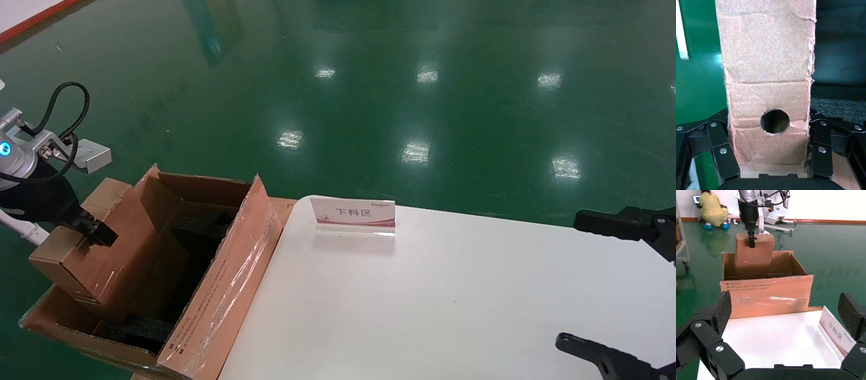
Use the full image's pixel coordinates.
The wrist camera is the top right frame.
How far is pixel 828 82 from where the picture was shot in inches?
16.93

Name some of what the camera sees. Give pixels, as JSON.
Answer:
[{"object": "box", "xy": [768, 78]}]

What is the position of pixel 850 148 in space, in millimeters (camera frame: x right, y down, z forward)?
(53, 36, 120)

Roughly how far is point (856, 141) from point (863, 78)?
1.100 ft

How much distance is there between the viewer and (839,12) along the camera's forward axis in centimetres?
36.5

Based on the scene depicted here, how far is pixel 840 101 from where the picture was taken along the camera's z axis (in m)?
0.352

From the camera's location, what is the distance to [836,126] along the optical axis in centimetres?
12.7

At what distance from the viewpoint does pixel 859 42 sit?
379 mm

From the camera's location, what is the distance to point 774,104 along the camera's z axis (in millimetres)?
110

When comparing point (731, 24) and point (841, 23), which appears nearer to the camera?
point (731, 24)

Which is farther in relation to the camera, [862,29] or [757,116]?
[862,29]

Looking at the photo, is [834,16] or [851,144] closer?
[851,144]

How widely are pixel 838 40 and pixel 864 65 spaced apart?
78 mm

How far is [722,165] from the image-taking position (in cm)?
8.2

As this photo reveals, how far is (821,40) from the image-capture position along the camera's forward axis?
396 mm

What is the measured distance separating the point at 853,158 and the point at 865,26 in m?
0.336

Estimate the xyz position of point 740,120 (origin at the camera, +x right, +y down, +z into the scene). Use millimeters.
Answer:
(-20, 17, 113)
